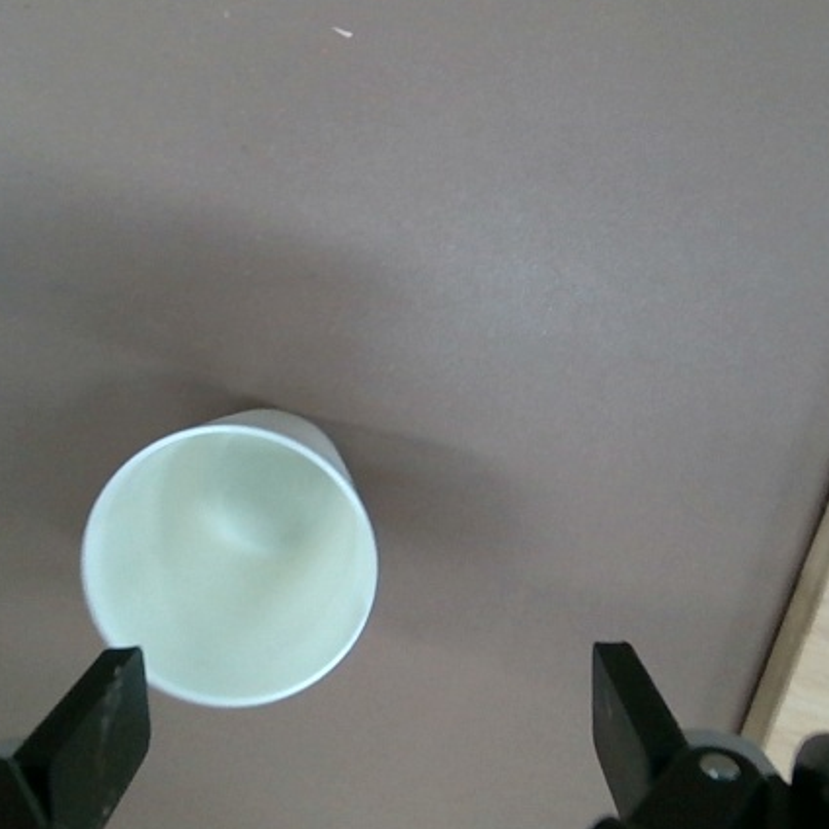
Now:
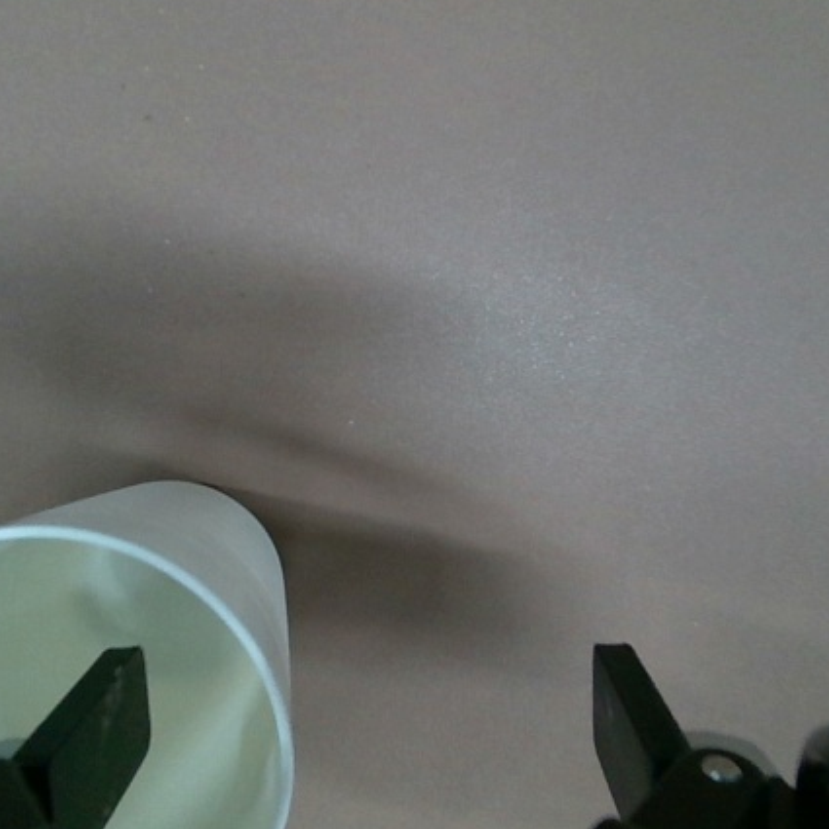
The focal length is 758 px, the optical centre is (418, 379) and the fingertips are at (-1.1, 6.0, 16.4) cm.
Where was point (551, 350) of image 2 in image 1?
[535, 313]
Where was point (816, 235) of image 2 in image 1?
[730, 225]
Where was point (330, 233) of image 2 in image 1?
[375, 230]
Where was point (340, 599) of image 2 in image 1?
[384, 494]
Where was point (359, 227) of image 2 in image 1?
[397, 225]
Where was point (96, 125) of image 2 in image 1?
[206, 153]
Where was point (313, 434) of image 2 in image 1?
[363, 376]
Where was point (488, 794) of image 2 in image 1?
[488, 637]
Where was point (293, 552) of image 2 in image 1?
[352, 460]
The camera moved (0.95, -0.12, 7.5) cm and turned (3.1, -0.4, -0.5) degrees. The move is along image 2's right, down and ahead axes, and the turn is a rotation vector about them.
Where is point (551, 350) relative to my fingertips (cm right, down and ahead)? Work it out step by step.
In image 1: (535, 313)
Lens distortion: small, but there's too little parallax to triangulate reliably
Depth ≈ 19.6 cm
Right of the camera = (x − centre x) × depth ÷ focal length = (551 − 418) × 19.6 ÷ 758 = 3.4 cm
Down from the camera = (y − centre y) × depth ÷ focal length = (350 − 379) × 19.6 ÷ 758 = -0.7 cm
From the fingertips = (right, down, depth) − fingertips = (3.4, -0.7, 19.6) − (-1.1, 6.0, 16.4) = (4.5, -6.7, 3.2) cm
Between the fingers? no
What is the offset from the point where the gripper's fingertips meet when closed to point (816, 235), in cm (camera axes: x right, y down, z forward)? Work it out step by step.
In image 1: (730, 225)
Lens distortion: small
Corrected for the turn = (730, 225) rotated by (-3.1, 0.4, 0.5) degrees = (734, 270)
Parallax in x = 734 − 816 = -82 px
Pixels from centre = 734 − 418 = 316 px
Depth = (focal length × move right − pixels from centre × move ahead) ÷ parallax = (758 × 0.95 − 316 × 7.5) ÷ (-82) = (720.1 − 2370) ÷ (-82) = -1649.9 ÷ (-82) = 20.1 cm
Right of the camera ≈ 10.7 cm
Down from the camera ≈ -3.9 cm
From the fingertips = (right, down, depth) − fingertips = (10.7, -3.9, 20.1) − (-1.1, 6.0, 16.4) = (11.8, -9.9, 3.7) cm
Between the fingers? no
